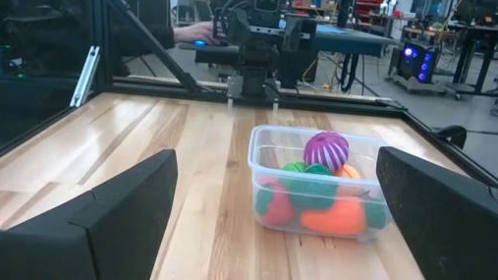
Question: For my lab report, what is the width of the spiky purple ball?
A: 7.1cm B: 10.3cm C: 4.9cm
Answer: C

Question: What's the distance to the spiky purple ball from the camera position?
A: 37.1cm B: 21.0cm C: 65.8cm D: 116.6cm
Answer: A

